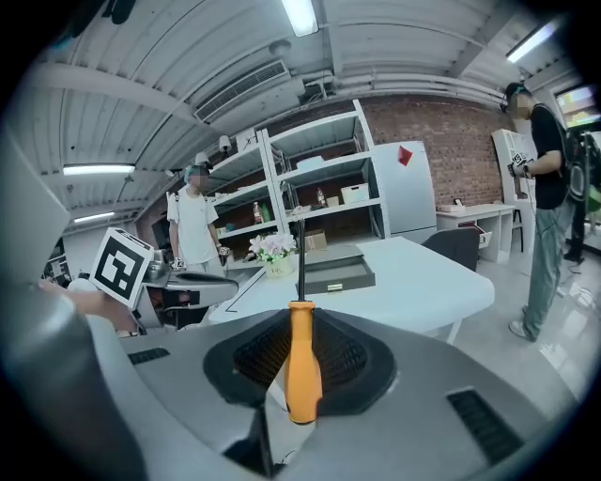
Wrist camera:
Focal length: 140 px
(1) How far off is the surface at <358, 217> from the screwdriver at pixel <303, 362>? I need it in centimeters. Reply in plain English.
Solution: 193.0 cm
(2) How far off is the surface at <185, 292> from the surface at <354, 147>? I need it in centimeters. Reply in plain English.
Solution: 213.9 cm
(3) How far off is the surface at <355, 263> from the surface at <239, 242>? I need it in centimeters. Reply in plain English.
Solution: 211.8 cm
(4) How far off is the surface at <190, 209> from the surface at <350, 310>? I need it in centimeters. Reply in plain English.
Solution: 136.1 cm
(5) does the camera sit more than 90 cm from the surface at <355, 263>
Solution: no
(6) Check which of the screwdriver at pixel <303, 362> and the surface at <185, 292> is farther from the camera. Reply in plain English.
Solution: The surface at <185, 292>.
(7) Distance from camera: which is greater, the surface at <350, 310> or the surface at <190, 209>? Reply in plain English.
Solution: The surface at <190, 209>, I'd say.
